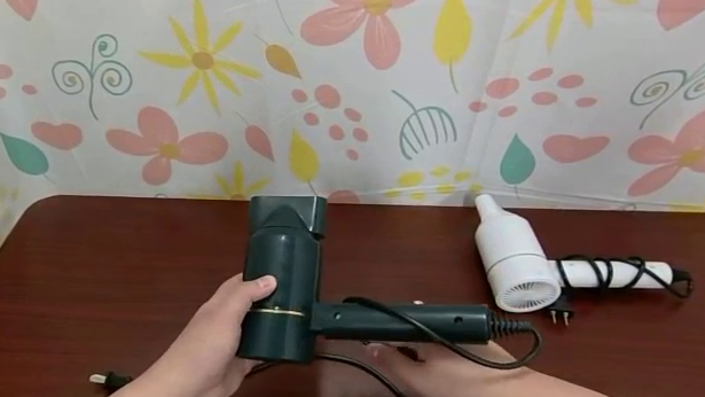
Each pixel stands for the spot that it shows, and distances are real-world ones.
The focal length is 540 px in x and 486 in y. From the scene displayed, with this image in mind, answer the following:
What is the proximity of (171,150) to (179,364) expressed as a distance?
1.302ft

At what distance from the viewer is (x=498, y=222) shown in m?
0.672

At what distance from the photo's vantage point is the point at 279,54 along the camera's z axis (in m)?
0.593

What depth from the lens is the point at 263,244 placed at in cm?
45.0

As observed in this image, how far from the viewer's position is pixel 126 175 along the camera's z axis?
729 mm

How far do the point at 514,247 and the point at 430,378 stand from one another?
0.280m

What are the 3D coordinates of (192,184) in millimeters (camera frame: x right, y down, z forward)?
(-224, -22, 745)

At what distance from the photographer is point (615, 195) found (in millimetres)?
753

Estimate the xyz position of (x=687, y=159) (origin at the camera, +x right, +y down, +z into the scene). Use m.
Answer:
(0.400, -0.049, 0.709)

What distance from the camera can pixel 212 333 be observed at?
38.6 cm

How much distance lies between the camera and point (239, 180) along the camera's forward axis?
0.739 metres

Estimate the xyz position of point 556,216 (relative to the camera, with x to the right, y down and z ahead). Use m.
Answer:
(0.277, 0.030, 0.780)

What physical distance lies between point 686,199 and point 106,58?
29.50 inches

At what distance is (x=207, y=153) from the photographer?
70.1 centimetres

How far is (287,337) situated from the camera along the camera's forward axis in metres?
0.417

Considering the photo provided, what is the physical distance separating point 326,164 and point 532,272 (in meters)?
0.291
